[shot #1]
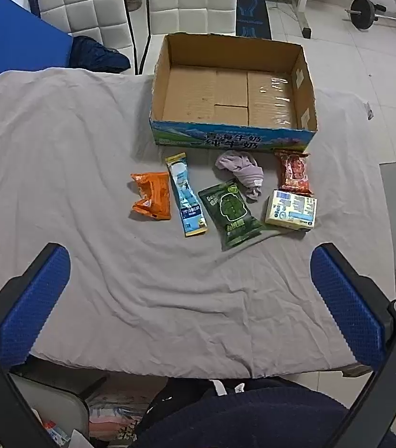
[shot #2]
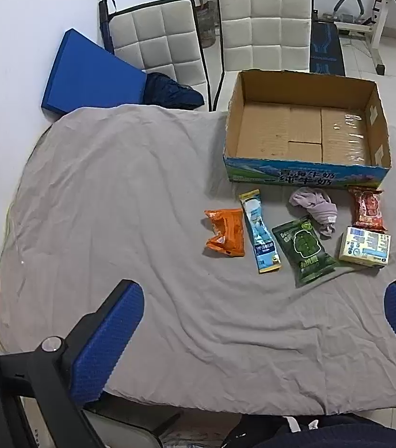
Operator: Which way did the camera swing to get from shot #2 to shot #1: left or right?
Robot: Right
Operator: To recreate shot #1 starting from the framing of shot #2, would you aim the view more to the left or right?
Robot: Right
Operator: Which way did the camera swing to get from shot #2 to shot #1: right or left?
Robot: Right
